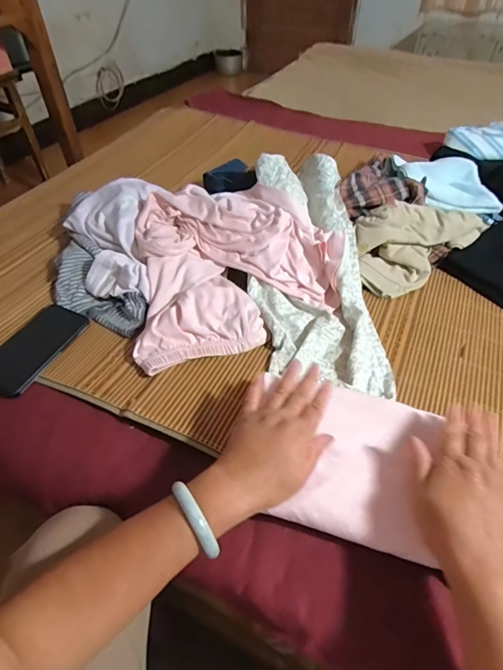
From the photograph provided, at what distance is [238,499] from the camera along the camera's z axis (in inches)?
14.16

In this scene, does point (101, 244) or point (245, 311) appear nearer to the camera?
point (245, 311)

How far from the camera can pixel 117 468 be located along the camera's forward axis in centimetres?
47.7

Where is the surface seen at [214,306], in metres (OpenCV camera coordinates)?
(-0.057, -0.044, 0.605)

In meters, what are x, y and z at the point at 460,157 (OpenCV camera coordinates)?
(0.477, -0.408, 0.905)

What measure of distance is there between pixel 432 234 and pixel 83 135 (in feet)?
6.462

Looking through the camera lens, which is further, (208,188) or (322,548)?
(208,188)

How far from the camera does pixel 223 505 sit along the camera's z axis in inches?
13.97

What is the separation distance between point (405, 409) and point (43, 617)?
1.331 ft

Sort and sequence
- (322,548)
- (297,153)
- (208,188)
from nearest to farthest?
1. (322,548)
2. (208,188)
3. (297,153)

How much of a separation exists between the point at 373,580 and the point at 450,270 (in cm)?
56.1

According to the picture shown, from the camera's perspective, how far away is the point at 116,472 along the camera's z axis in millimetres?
475

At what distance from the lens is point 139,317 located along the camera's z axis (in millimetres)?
621

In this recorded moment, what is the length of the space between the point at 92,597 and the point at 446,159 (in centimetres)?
101.6

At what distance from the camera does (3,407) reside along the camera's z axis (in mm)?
532

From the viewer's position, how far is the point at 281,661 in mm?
487

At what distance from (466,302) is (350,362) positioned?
0.928ft

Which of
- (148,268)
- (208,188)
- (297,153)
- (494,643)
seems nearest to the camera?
(494,643)

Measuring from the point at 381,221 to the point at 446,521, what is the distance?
530mm

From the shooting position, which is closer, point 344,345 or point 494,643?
point 494,643

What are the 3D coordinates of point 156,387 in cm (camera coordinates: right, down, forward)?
(-12.8, 7.1, 53.6)

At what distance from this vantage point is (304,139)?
110.6 centimetres

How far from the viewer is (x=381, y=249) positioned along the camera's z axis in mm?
722
